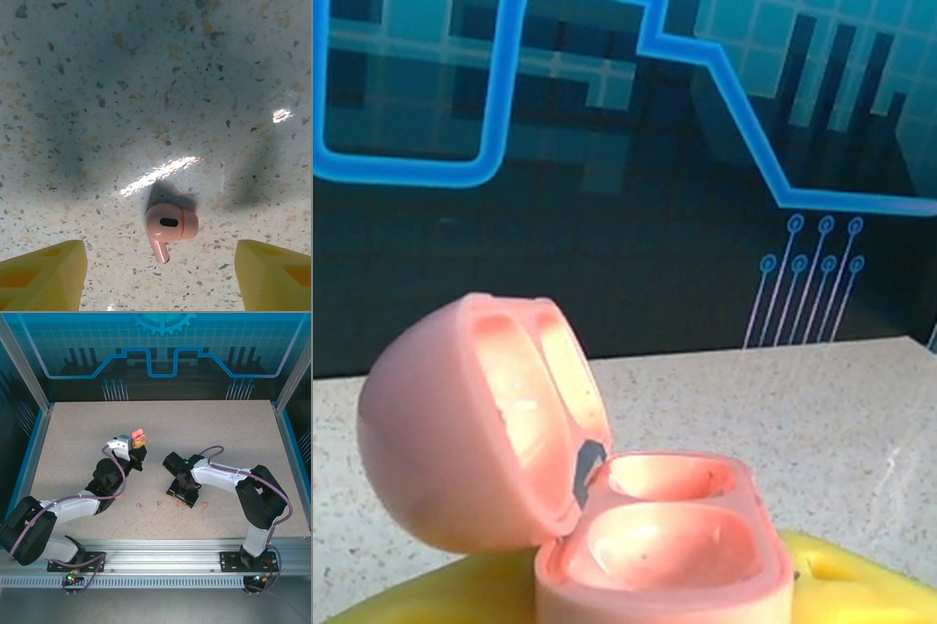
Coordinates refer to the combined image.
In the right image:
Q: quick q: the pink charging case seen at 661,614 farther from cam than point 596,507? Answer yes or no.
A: No.
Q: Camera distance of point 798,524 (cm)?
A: Maybe 49 centimeters.
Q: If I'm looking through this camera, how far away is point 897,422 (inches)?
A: Approximately 25 inches.
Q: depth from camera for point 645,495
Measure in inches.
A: Roughly 4 inches.
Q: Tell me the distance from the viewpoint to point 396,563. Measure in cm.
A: Roughly 40 centimeters.
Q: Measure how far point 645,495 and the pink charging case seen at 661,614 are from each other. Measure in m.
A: Around 0.04 meters, point to point.
